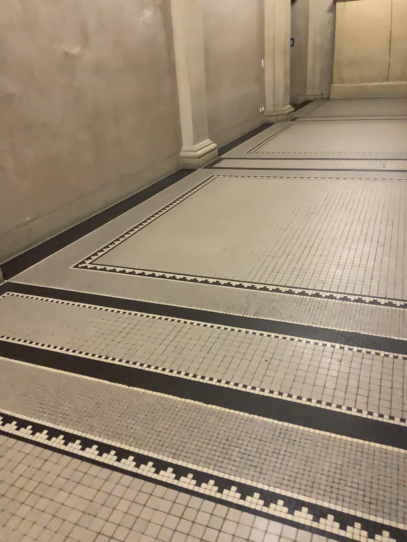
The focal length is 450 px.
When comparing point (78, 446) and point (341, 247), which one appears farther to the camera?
point (341, 247)

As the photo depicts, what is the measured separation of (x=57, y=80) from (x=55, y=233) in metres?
1.28

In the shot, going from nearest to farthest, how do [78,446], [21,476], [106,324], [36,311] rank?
[21,476] < [78,446] < [106,324] < [36,311]

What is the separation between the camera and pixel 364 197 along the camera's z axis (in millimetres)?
4383

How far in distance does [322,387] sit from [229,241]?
181 centimetres

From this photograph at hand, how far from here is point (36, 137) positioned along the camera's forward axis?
11.8 ft

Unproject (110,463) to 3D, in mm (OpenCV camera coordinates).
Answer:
(-336, 724, 1639)

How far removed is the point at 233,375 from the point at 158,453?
53 centimetres

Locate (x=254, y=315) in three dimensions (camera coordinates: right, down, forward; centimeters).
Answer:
(29, 28, 252)

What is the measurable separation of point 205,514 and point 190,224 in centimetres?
283

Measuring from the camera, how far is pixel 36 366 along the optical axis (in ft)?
7.27

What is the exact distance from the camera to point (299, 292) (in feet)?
8.91

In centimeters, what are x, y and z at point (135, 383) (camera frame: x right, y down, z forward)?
(-30, 54, 205)

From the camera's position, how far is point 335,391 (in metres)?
1.90

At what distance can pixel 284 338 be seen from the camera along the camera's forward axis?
2.29 metres

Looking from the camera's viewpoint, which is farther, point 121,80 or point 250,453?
point 121,80

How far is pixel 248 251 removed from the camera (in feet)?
11.0

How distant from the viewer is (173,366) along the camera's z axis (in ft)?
7.05

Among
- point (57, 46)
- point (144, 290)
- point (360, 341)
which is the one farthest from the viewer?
point (57, 46)

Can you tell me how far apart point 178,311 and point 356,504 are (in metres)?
1.44

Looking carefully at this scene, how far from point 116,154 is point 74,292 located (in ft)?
7.35

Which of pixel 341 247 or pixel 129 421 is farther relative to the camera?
pixel 341 247

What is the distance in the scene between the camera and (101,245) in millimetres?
3670
